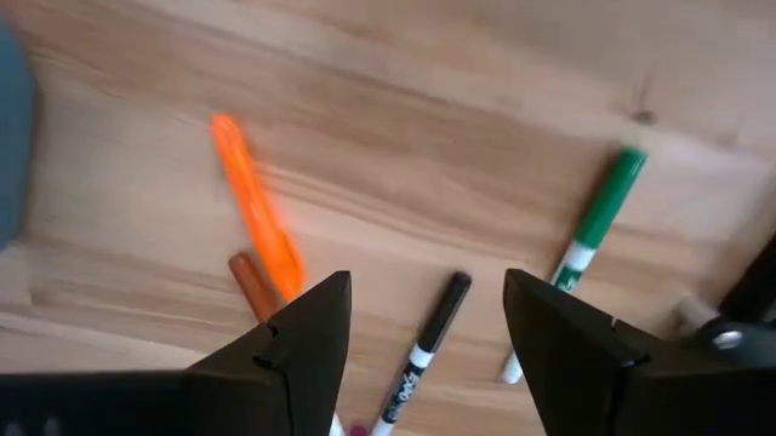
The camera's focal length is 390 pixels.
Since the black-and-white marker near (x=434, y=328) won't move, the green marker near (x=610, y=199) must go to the left in the image to meet it.
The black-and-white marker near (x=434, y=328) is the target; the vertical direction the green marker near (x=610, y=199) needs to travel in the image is down.
